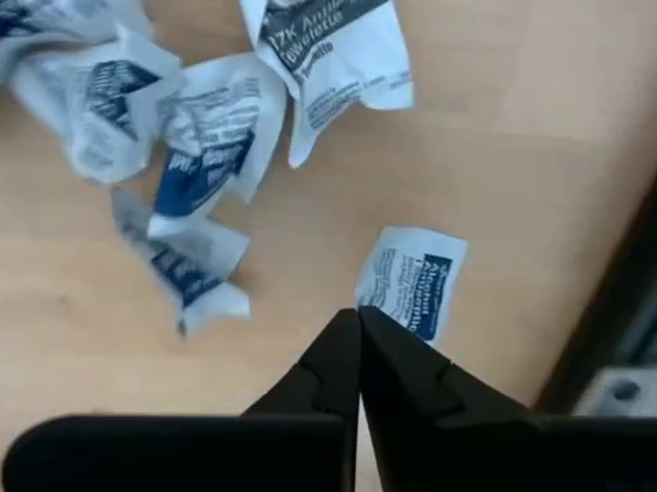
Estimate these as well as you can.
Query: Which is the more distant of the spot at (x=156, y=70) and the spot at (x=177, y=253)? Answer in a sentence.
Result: The spot at (x=177, y=253) sits farther back.
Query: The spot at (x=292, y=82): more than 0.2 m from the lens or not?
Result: no
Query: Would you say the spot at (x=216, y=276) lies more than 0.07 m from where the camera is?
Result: yes
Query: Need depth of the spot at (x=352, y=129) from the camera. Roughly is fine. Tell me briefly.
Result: Somewhere near 0.13 m.
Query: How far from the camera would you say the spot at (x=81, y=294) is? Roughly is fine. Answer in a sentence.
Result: It's about 0.15 m away.
